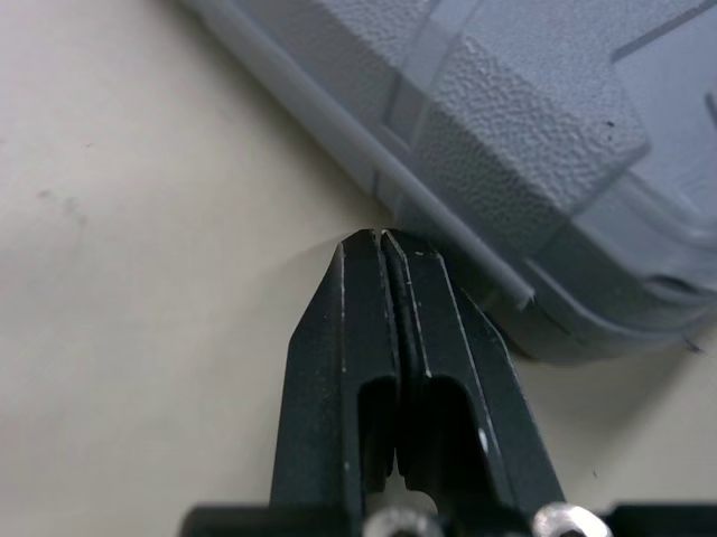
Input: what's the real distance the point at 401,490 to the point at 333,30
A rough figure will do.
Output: 8 cm.
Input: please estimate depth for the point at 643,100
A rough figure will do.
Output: 6 cm.
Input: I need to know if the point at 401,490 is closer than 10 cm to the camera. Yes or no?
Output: Yes.
